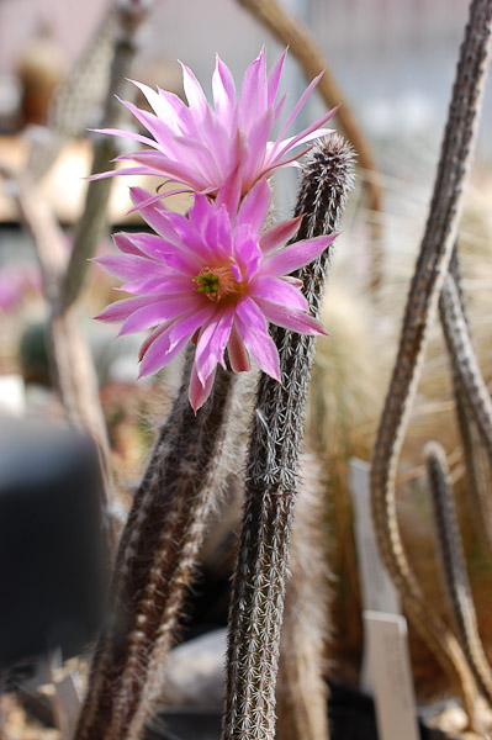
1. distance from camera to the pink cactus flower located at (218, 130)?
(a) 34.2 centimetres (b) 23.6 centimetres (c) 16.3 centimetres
a
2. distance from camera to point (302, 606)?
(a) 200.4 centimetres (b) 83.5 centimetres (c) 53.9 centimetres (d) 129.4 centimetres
c
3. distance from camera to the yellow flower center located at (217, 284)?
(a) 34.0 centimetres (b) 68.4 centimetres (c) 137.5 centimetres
a
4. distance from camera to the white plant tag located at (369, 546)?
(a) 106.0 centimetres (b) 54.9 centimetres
b
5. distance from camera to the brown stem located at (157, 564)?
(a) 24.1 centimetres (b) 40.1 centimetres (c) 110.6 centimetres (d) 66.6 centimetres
b
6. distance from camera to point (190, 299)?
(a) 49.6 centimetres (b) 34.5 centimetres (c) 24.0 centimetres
b
